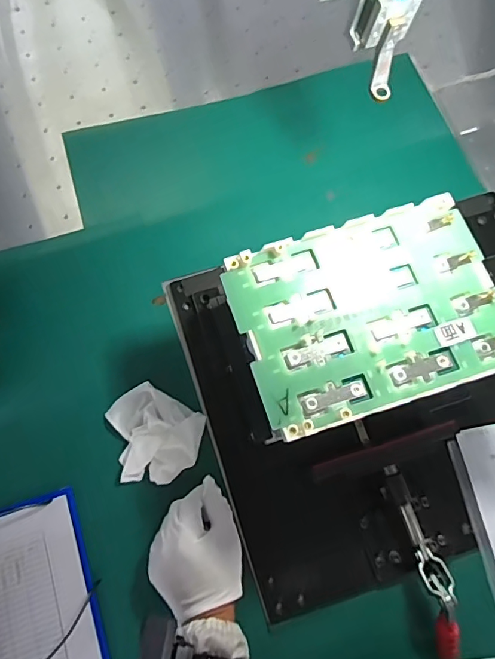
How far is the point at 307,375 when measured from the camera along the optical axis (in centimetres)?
43.0

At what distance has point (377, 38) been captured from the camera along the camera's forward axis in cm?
42.7

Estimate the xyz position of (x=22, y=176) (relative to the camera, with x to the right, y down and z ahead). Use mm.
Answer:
(-324, -221, 634)

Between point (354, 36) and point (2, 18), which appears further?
point (2, 18)

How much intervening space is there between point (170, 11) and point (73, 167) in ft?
1.074

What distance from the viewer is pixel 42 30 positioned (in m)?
0.693

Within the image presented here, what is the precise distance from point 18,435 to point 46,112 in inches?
18.26

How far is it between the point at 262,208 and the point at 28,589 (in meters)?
0.562

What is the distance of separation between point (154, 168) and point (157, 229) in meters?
0.098

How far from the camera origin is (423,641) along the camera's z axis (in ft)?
1.767

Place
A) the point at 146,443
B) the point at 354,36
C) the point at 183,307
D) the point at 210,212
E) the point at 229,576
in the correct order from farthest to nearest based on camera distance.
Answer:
the point at 210,212 → the point at 183,307 → the point at 146,443 → the point at 229,576 → the point at 354,36

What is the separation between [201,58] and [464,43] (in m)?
0.434

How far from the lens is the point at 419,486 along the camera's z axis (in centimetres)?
56.9

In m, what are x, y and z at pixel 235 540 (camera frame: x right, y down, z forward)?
(-0.015, 0.214, 0.502)

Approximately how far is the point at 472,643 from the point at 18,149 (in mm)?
819

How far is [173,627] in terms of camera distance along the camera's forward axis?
0.466m

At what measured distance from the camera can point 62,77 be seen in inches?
26.50

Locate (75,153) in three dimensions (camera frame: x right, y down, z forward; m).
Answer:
(-0.247, -0.253, 0.635)

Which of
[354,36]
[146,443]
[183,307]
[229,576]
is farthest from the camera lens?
[183,307]

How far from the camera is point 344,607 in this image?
0.541 meters

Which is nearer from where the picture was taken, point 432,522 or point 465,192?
point 432,522

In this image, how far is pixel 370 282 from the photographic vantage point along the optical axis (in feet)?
1.514

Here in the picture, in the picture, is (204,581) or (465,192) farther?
(465,192)
